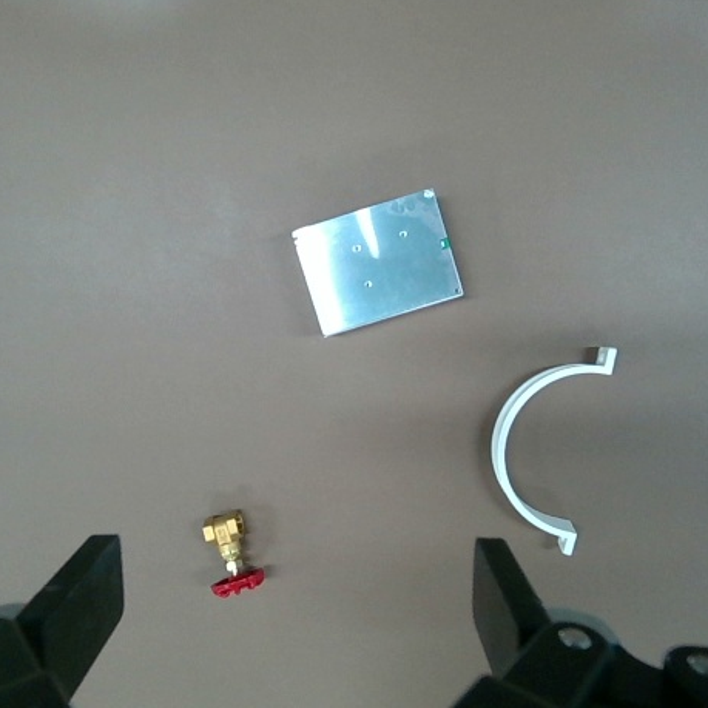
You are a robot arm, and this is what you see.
Input: In terms of the image's left and right, which way does the white curved clip go to reach the silver plate seen at x=377, y=261?
Output: left
Input: Looking at the frame, which way is the white curved clip from the silver plate seen at x=377, y=261, up or down?
Output: down
Input: width of the silver plate seen at x=377, y=261 more than 9 centimetres?
Output: yes
